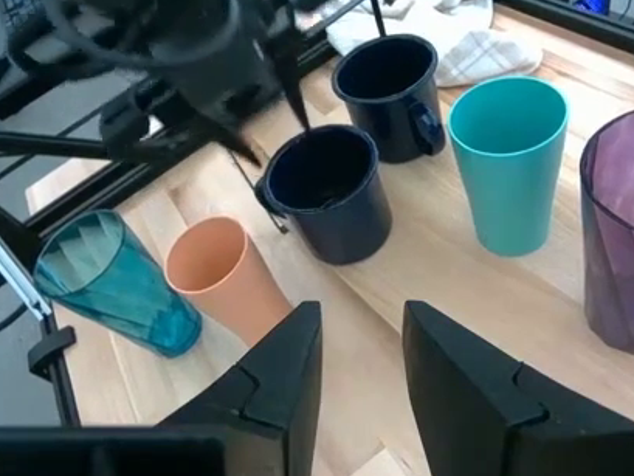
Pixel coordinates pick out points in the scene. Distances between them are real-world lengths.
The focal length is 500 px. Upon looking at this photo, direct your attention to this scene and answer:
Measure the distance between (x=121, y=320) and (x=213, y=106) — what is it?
0.238 meters

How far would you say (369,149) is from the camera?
0.421 metres

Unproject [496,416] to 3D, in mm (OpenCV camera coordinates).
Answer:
(23, 22, 63)

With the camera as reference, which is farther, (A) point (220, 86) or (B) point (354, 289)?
(B) point (354, 289)

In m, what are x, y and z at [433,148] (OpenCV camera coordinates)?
(0.114, -0.088, 0.491)

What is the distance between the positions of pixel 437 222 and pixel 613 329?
0.569 feet

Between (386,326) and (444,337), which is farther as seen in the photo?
(386,326)

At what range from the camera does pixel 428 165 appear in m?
0.510

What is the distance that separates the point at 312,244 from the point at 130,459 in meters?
0.419

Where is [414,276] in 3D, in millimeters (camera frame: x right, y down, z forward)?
(86, 34, 440)

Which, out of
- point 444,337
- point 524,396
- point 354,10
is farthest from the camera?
point 354,10

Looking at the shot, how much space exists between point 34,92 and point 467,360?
3.639 feet

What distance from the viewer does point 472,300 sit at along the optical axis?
1.345 feet

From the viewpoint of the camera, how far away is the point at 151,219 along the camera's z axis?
674mm

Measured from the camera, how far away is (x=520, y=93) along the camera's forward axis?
35.8 cm

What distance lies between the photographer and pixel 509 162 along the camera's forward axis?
323mm

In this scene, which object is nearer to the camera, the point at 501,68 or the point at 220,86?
the point at 220,86

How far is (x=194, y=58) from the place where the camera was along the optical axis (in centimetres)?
27.2

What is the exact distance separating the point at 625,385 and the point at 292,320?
334 mm

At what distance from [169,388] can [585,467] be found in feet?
1.665

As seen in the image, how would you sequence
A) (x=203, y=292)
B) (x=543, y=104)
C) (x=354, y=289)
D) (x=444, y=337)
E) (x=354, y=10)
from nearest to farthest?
(x=444, y=337) → (x=543, y=104) → (x=203, y=292) → (x=354, y=289) → (x=354, y=10)

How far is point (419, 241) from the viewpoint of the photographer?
0.460m

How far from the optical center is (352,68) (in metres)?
0.497
